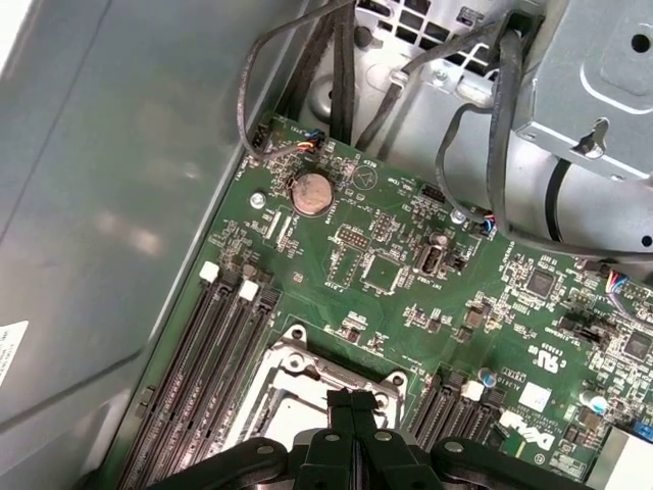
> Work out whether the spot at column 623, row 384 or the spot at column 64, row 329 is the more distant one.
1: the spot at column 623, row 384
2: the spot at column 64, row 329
1: the spot at column 623, row 384
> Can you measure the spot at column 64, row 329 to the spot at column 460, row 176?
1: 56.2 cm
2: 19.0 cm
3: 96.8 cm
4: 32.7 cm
2: 19.0 cm
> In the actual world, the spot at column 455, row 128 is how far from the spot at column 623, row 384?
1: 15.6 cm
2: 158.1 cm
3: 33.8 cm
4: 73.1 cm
1: 15.6 cm
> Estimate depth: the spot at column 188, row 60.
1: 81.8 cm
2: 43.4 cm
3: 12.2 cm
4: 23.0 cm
3: 12.2 cm
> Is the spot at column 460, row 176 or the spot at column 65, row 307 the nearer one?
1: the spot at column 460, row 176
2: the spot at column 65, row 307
2: the spot at column 65, row 307
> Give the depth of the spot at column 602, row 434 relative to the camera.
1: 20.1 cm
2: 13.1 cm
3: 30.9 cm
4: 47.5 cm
1: 20.1 cm
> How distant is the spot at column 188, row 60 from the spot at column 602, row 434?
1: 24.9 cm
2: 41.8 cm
1: 24.9 cm
